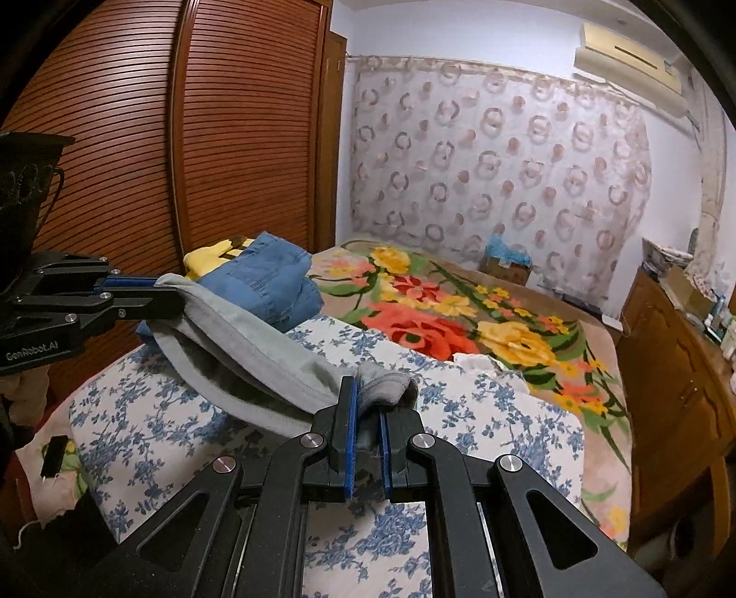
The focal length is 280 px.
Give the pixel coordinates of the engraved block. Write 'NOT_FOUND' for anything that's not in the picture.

NOT_FOUND

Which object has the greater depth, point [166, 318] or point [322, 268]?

point [322, 268]

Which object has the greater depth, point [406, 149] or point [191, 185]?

point [406, 149]

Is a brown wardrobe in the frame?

yes

